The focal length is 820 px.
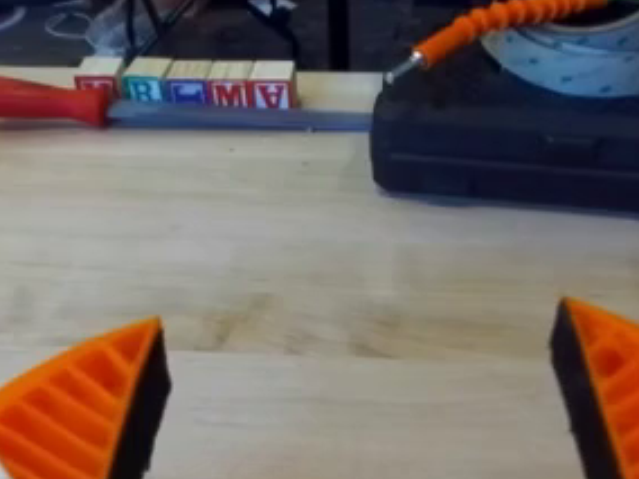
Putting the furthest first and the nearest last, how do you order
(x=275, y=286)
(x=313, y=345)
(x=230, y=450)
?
(x=275, y=286) > (x=313, y=345) > (x=230, y=450)

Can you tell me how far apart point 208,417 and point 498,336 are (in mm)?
149

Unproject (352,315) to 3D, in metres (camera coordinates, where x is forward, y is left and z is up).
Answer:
(0.426, -0.017, -0.040)

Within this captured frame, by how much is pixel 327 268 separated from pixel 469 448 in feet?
0.465

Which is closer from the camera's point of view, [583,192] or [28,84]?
[583,192]

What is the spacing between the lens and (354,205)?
50.6 cm

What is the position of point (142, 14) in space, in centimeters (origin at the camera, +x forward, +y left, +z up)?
(275.7, 57.7, 73.7)

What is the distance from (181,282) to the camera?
453 millimetres

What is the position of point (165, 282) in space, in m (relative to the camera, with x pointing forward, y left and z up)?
(0.453, 0.084, -0.024)

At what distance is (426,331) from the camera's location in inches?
16.33

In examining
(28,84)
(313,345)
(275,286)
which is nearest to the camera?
(313,345)

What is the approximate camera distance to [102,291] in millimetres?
448

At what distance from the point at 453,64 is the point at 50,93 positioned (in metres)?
0.279

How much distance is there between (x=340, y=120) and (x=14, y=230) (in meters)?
0.228

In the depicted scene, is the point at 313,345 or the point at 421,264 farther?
the point at 421,264

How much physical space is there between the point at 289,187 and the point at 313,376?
0.542 feet

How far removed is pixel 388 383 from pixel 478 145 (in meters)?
0.162

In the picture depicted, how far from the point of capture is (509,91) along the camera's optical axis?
0.487 metres

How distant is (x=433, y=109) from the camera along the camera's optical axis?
1.570 ft

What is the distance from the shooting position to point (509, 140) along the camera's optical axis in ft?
1.542

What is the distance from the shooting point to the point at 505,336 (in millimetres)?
410

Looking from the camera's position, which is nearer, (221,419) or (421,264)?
(221,419)

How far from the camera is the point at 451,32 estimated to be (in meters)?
0.470
